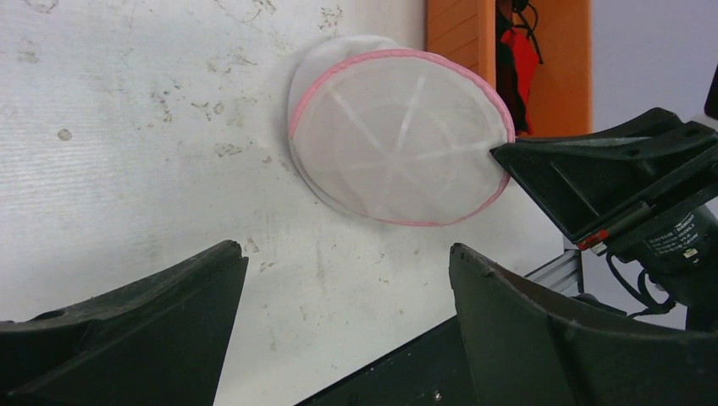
<question>The bag @ (398,139) vs the spot at pixel (443,36), which is nearer the lens?</question>
<answer>The bag @ (398,139).</answer>
<question>Looking at this photo, is the spot at pixel (588,308) or the spot at pixel (358,246) farther from where the picture was taken?</question>
<answer>The spot at pixel (358,246).</answer>
<question>What's the distance from my viewpoint to the spot at pixel (331,172), in mm?</question>
<answer>300 mm.</answer>
<question>At what distance from the camera does the spot at pixel (422,201) appear, in mm?</question>
<answer>294 mm.</answer>
<question>Give me the depth of the spot at pixel (399,200). In mm, please.</question>
<answer>300 mm.</answer>
<question>I'd like the distance from the camera to the spot at pixel (410,186). In mm, please.</question>
<answer>289 mm.</answer>
